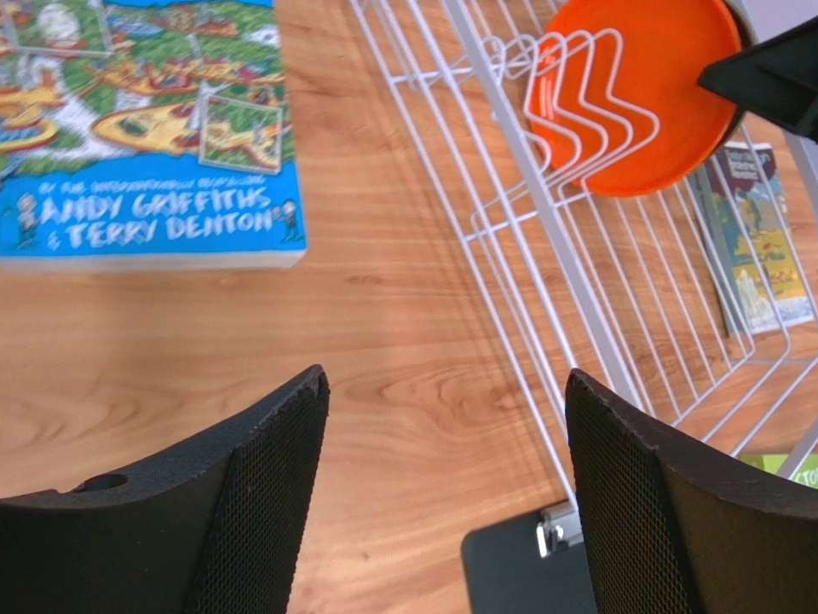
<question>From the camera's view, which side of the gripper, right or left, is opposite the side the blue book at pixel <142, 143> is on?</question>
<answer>Right.</answer>
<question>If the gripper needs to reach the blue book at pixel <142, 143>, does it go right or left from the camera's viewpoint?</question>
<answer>Left.</answer>
